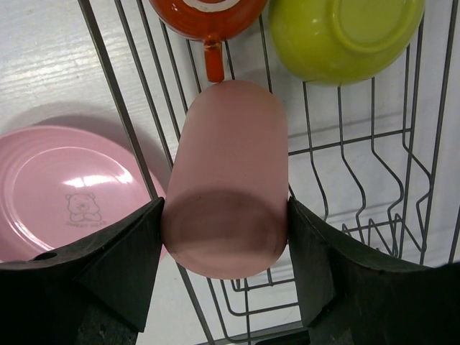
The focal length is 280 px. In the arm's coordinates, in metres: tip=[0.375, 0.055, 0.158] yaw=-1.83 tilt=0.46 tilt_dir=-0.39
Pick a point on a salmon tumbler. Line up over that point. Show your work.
Salmon tumbler: pixel (228, 172)
Going straight down, the gripper lands at: (225, 205)
Gap right in the image ≈ 0.003 m
Gap up in the image ≈ 0.025 m
Image right, in the arm's axes = (cos(yaw), sin(yaw)) = (cos(-1.83), sin(-1.83)) = (-0.256, -0.967)
Image up, in the arm's axes = (-sin(yaw), cos(yaw)) = (0.967, -0.256)
Move = gap right * image right + gap up * image up = 0.003 * (-0.256, -0.967) + 0.025 * (0.967, -0.256) = (0.023, -0.009) m
New position = tip + move = (0.375, 0.055) + (0.023, -0.009) = (0.398, 0.046) m
Distance to move = sqrt(0.023^2 + (-0.009)^2) = 0.025 m
Already lined up (within 0.02 m)? 0.025 >= 0.02, so no
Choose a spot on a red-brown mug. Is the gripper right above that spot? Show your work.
Red-brown mug: pixel (208, 18)
Going straight down, the gripper lands at: (225, 205)
Gap right in the image ≈ -0.007 m
Gap up in the image ≈ 0.093 m
Image right, in the arm's axes = (cos(yaw), sin(yaw)) = (cos(-1.83), sin(-1.83)) = (-0.256, -0.967)
Image up, in the arm's axes = (-sin(yaw), cos(yaw)) = (0.967, -0.256)
Move = gap right * image right + gap up * image up = -0.007 * (-0.256, -0.967) + 0.093 * (0.967, -0.256) = (0.092, -0.017) m
New position = tip + move = (0.375, 0.055) + (0.092, -0.017) = (0.467, 0.038) m
Distance to move = sqrt(0.092^2 + (-0.017)^2) = 0.094 m
Lined up (within 0.02 m)? 0.094 >= 0.02, so no
